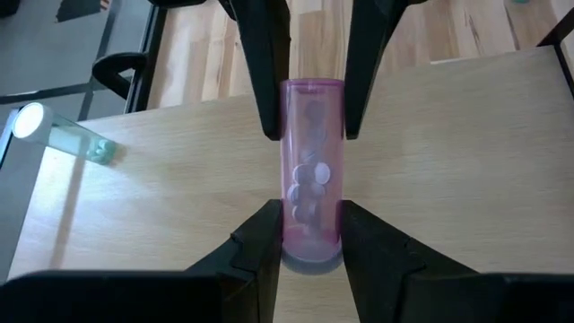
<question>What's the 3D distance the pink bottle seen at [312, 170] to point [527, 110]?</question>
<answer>Approximately 14.6 cm.</answer>
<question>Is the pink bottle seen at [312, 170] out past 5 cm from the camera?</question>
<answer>Yes.</answer>
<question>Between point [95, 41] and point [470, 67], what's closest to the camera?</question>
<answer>Point [470, 67].</answer>
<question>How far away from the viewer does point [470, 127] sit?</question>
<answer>Approximately 16.8 cm.</answer>
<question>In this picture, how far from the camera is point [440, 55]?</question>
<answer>Approximately 33.8 cm.</answer>
